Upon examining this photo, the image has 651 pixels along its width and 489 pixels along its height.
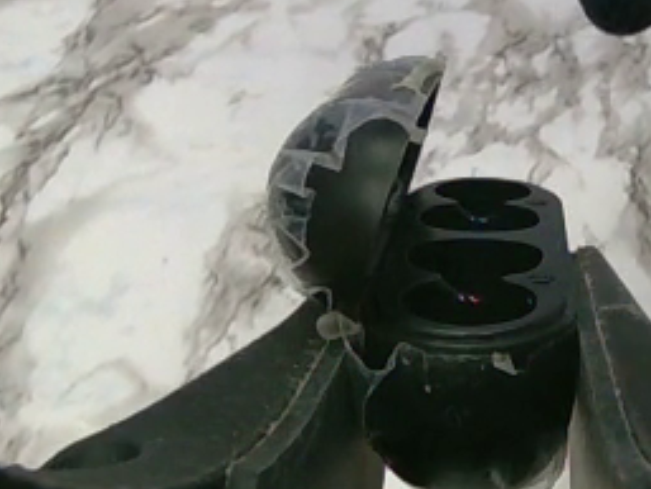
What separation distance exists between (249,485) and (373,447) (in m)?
0.045

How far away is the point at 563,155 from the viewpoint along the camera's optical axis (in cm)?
49.5

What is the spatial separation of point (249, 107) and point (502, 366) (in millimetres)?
434

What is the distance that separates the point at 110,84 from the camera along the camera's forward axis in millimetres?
535

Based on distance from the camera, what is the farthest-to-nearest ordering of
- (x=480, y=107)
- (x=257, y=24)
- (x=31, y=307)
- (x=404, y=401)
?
(x=257, y=24) > (x=480, y=107) > (x=31, y=307) > (x=404, y=401)

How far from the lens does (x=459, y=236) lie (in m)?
0.125

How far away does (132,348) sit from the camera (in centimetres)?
41.8

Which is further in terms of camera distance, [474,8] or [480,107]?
[474,8]

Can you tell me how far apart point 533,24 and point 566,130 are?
10.1 cm

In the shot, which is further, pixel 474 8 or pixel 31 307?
pixel 474 8

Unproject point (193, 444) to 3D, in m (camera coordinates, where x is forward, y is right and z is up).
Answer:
(0.083, -0.010, -0.016)

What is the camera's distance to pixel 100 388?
1.327ft

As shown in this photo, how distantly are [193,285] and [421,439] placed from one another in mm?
342

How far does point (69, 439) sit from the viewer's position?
1.276 ft

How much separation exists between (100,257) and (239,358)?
0.357 meters

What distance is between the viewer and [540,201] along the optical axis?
14.0cm

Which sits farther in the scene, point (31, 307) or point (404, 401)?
point (31, 307)

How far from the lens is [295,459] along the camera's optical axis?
8.3 cm

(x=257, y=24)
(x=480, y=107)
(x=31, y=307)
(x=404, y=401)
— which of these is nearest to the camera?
(x=404, y=401)

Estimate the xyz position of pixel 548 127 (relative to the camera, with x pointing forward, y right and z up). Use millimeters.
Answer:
(512, 117, 61)

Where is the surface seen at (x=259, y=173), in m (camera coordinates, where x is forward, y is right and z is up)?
(0.487, -0.030, 0.035)

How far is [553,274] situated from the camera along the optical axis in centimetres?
11.9

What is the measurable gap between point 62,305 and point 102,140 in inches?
4.05
